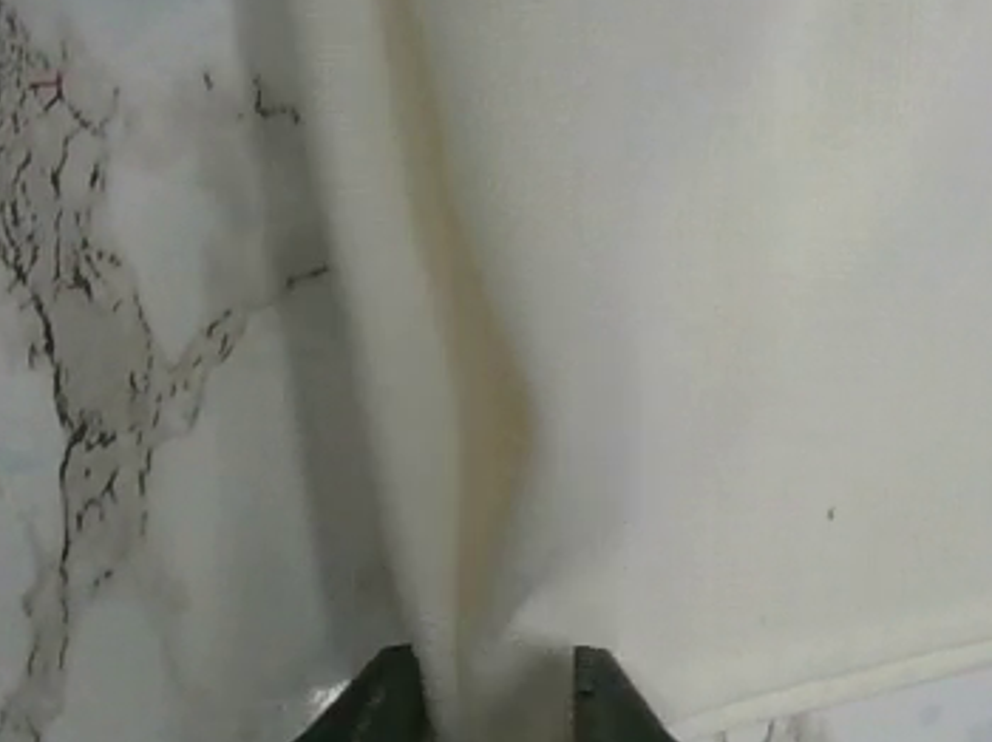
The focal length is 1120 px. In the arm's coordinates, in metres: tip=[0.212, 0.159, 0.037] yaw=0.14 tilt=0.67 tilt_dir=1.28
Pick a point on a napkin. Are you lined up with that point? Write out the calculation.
Napkin: pixel (902, 267)
Where the gripper would land if lowered vertically: (454, 620)
Offset right in the picture ≈ 0.073 m
Offset up in the picture ≈ 0.051 m
Picture right, in the arm's axes = (cos(yaw), sin(yaw)) = (cos(0.14), sin(0.14)) = (0.990, 0.140)
Picture up, in the arm's axes = (-sin(yaw), cos(yaw)) = (-0.140, 0.990)
Move = offset right * picture right + offset up * picture up = 0.073 * (0.990, 0.140) + 0.051 * (-0.140, 0.990) = (0.065, 0.061) m
New position = tip + move = (0.212, 0.159) + (0.065, 0.061) = (0.277, 0.220) m
Length of the move = sqrt(0.065^2 + 0.061^2) = 0.089 m
Lined up (within 0.02 m)? 0.089 >= 0.02, so no
